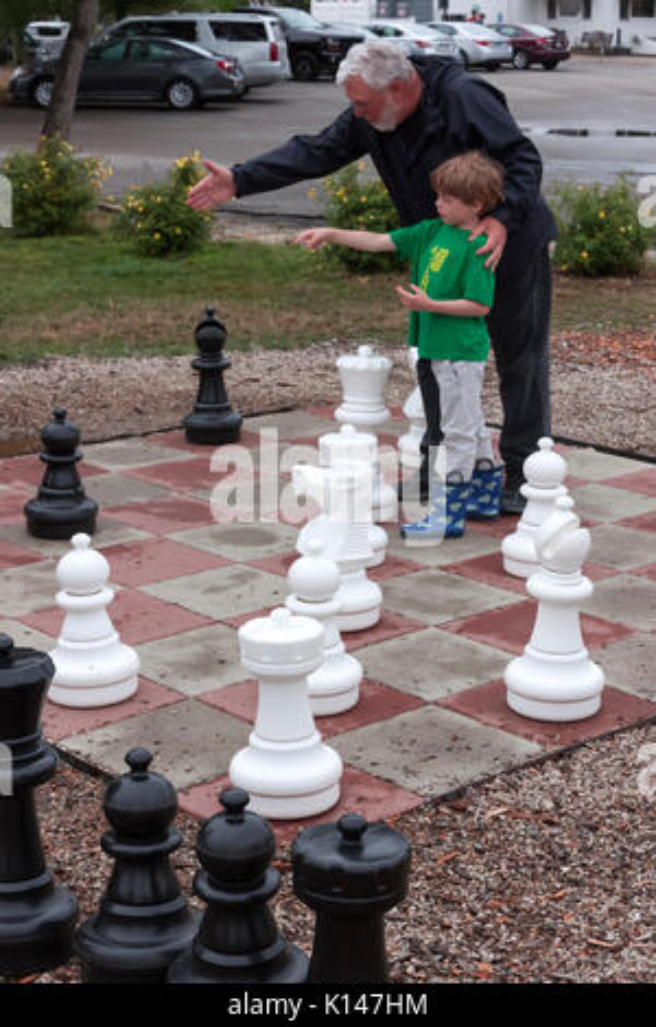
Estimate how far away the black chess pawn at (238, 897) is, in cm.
275.0
